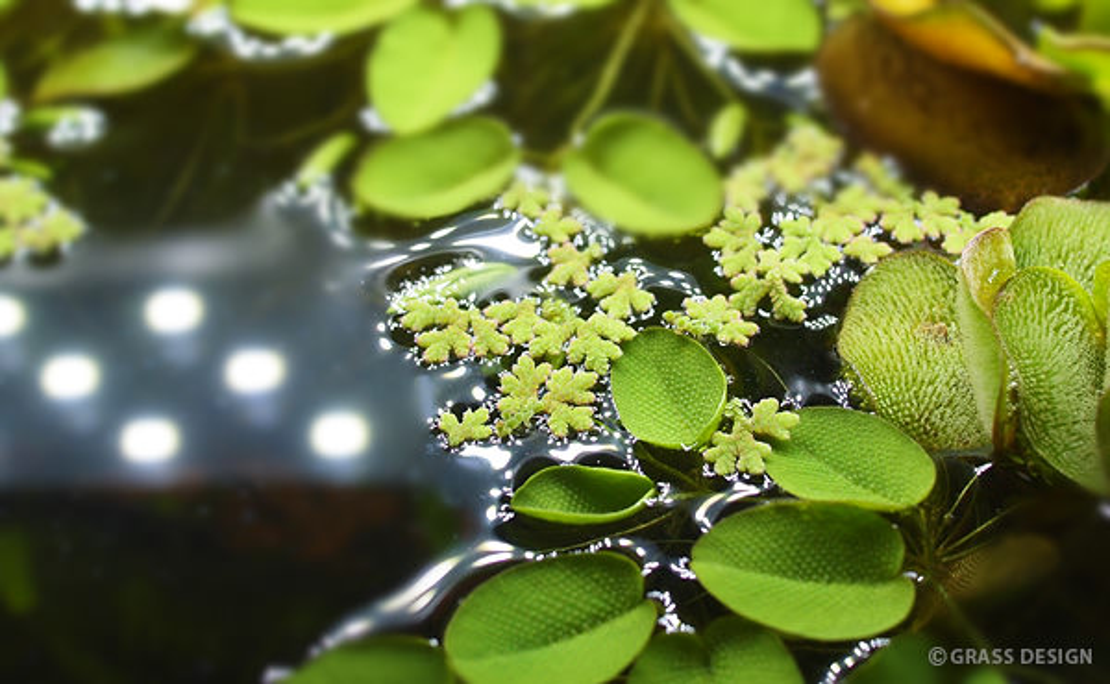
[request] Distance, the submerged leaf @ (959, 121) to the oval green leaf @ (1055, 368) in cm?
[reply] 3.3
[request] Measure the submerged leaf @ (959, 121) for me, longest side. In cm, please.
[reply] 2.6
